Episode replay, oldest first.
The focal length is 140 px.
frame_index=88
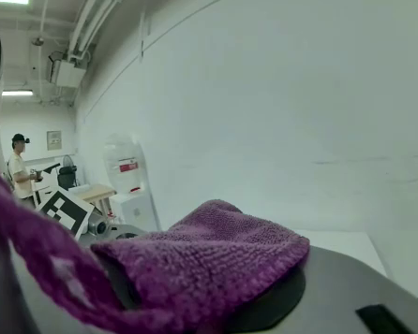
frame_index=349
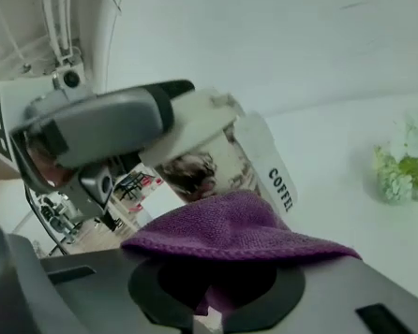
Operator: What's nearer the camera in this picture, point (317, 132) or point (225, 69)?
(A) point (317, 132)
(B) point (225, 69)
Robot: A
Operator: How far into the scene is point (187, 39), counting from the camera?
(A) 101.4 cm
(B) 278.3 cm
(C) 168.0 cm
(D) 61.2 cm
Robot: D
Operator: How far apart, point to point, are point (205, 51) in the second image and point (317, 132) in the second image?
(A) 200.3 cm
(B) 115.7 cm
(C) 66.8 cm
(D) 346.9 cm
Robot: C
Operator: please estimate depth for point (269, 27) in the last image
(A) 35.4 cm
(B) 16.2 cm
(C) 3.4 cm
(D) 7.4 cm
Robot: A
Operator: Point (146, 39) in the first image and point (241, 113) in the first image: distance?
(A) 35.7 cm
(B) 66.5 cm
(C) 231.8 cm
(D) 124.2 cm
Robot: D
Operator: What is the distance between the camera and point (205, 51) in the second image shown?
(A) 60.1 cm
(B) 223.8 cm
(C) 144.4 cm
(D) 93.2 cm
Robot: A
